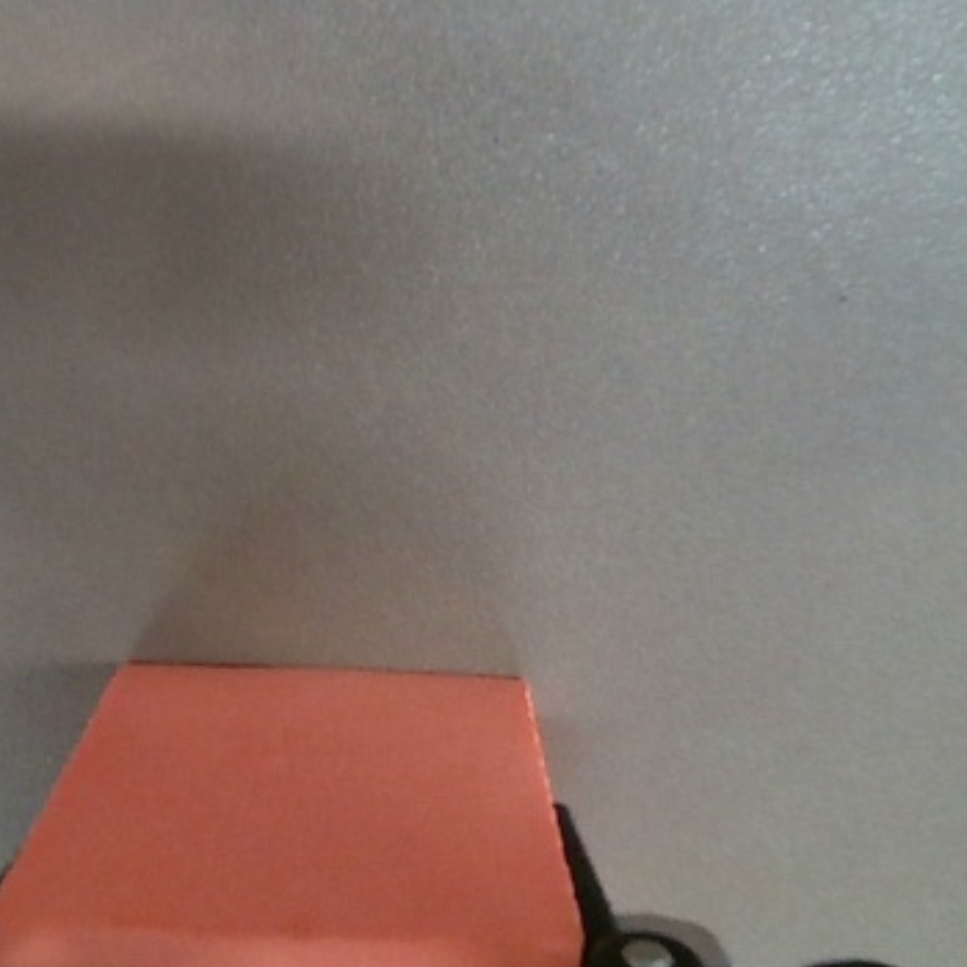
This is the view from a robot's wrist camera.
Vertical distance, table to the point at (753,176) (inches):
0.0
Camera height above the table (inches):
5.8
